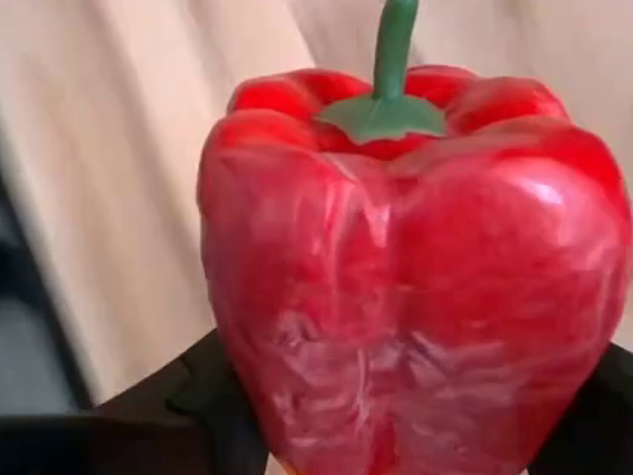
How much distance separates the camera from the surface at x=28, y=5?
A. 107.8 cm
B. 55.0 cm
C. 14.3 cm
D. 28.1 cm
D. 28.1 cm
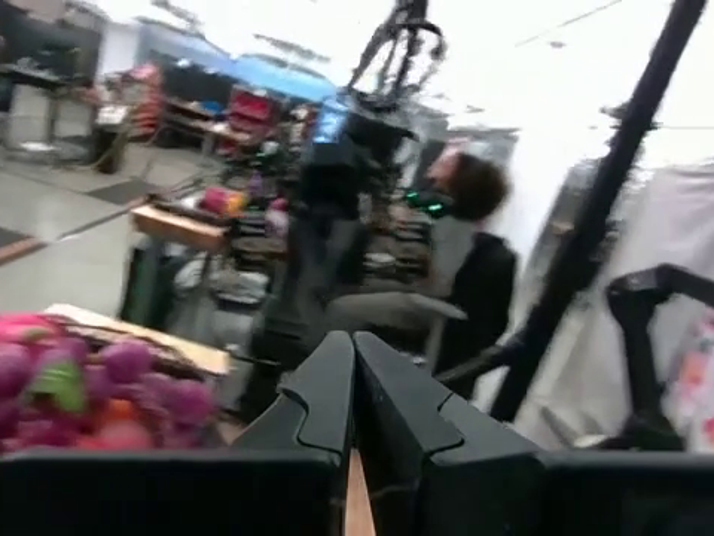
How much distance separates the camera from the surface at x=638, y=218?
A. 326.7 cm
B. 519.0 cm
A. 326.7 cm
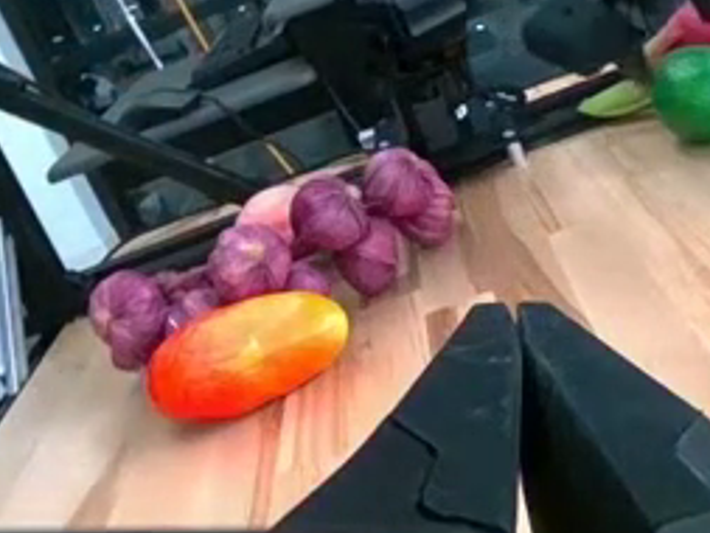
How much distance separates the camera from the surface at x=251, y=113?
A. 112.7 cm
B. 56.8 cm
A. 112.7 cm
